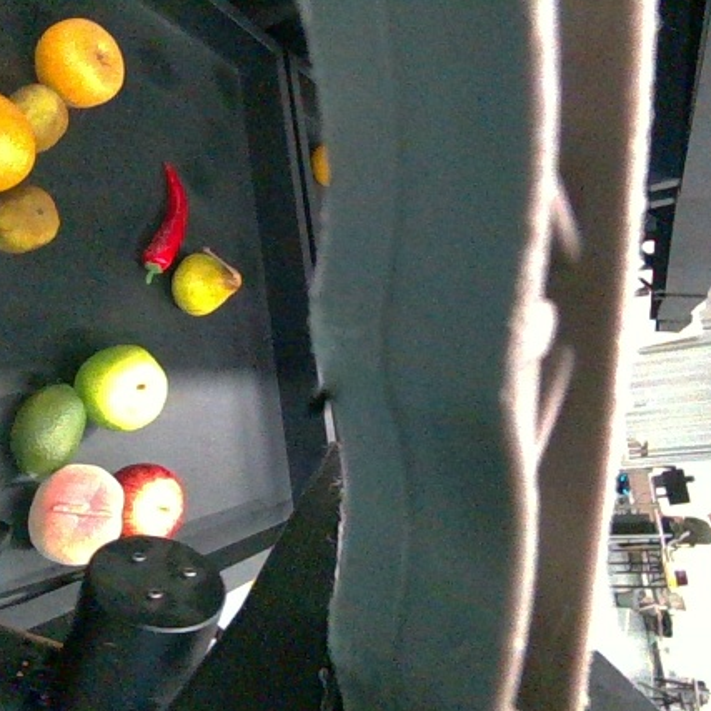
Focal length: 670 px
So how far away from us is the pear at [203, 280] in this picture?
74.7 cm
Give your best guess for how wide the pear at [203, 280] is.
7.0 cm
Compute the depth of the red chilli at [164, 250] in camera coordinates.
72.2 cm
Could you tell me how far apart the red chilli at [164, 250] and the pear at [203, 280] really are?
5.6 cm
